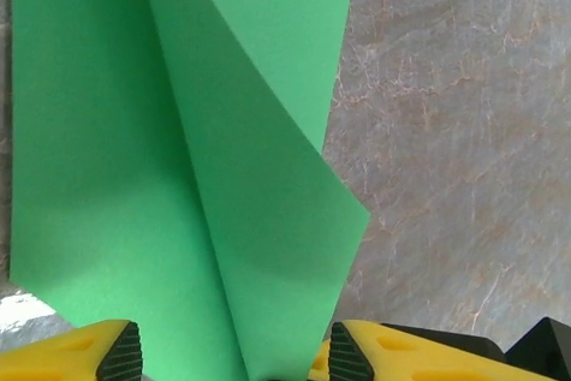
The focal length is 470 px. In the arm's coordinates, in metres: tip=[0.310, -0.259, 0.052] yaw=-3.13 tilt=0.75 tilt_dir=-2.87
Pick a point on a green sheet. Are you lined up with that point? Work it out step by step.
Green sheet: at (182, 209)
Spot straight below the gripper: (140, 276)
Offset right in the image ≈ 0.012 m
Offset up in the image ≈ 0.015 m
Image right, in the arm's axes = (cos(yaw), sin(yaw)) = (cos(-3.13), sin(-3.13)) = (-1.000, -0.012)
Image up, in the arm's axes = (-sin(yaw), cos(yaw)) = (0.012, -1.000)
Move = offset right × image right + offset up × image up = 0.012 × (-1.000, -0.012) + 0.015 × (0.012, -1.000) = (-0.012, -0.015) m
New position = tip + move = (0.310, -0.259) + (-0.012, -0.015) = (0.298, -0.274) m
Length of the move = √((-0.012)² + (-0.015)²) = 0.019 m
Lined up (within 0.02 m)? 0.019 < 0.02, so yes
